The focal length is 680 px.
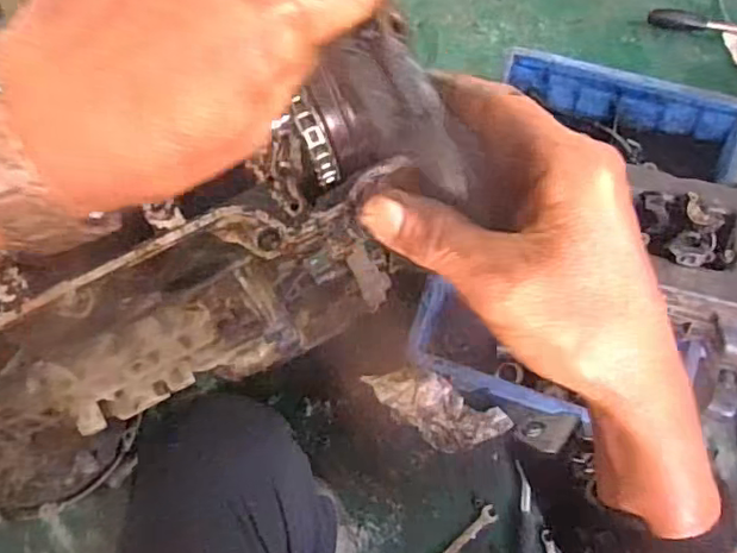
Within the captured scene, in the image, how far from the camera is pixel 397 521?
799 mm

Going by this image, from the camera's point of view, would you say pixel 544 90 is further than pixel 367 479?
Yes

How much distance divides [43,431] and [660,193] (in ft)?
2.195

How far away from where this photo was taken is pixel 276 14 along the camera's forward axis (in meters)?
0.201

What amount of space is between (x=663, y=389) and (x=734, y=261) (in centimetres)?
51.2

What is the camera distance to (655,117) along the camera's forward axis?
87.4cm

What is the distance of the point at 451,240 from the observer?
236mm

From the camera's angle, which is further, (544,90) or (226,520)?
(544,90)

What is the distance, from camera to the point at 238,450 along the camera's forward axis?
850mm

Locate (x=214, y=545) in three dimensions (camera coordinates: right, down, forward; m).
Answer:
(-0.185, 0.331, 0.832)

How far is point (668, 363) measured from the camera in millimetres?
242

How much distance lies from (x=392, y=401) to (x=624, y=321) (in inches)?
24.53

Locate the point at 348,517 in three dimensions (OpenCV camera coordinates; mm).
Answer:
(-22, 294, 809)

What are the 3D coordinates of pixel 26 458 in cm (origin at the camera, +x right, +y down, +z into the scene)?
(-32.6, 17.9, 68.0)

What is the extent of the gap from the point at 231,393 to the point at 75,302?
49.7 centimetres

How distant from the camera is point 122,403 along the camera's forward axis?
0.685m

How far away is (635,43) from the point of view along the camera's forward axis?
98.8cm

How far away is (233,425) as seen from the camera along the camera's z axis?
2.799 feet

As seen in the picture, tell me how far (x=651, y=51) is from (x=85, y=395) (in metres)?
0.868

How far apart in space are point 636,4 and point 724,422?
1.982 ft
